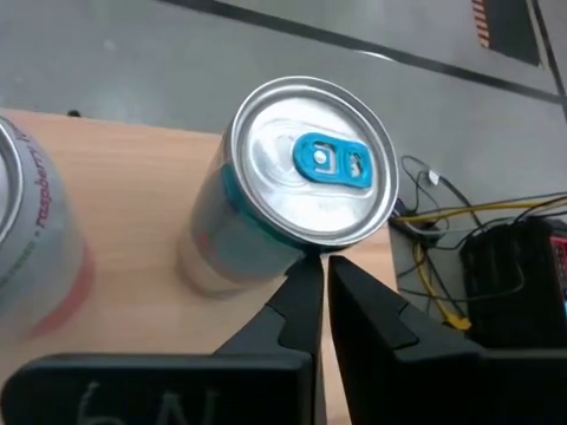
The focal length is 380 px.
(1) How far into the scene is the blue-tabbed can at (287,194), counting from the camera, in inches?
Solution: 4.0 inches from the camera.
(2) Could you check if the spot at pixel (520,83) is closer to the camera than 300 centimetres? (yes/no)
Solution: Yes
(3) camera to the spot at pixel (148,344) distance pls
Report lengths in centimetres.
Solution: The spot at pixel (148,344) sits about 19.9 centimetres away.
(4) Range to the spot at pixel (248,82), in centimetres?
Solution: About 146.0 centimetres from the camera.
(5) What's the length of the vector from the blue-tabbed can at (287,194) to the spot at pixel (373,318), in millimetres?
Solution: I'd say 44 millimetres.
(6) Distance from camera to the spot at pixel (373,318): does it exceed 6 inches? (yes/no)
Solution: No
